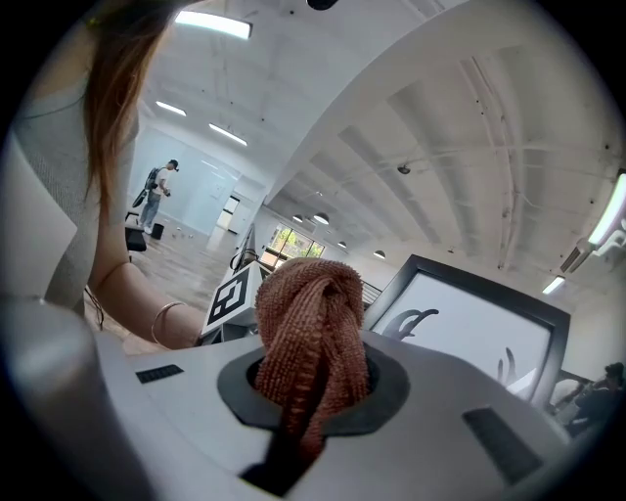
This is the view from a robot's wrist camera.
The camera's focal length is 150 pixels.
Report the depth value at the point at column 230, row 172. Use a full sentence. In camera coordinates, the point at column 230, row 172 has a depth of 4.656 m.
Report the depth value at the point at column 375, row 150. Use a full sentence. In camera coordinates, the point at column 375, row 150 has a depth of 2.903 m.
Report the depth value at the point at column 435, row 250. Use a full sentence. In camera coordinates, the point at column 435, row 250 has a depth of 5.363 m.
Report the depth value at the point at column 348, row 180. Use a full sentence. In camera coordinates, the point at column 348, row 180 has a depth of 4.626 m.
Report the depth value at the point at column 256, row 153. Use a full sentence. In camera coordinates, the point at column 256, row 153 has a depth of 4.665 m.
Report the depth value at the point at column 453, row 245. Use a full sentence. In camera coordinates, the point at column 453, row 245 has a depth of 4.380 m.
